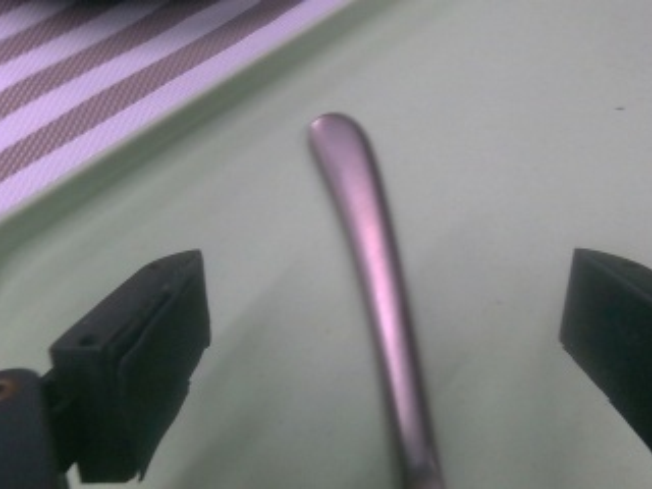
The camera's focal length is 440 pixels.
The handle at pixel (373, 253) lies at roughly 0.131 m from the camera.
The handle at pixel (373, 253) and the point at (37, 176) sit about 0.108 m from each other.
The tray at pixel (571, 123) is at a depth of 0.151 m.
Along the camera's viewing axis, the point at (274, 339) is 0.121 m out.
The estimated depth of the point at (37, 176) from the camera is 0.141 m.
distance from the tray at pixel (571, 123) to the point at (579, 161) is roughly 0.016 m
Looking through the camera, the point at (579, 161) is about 0.145 m away.
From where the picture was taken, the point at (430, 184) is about 0.140 m away.
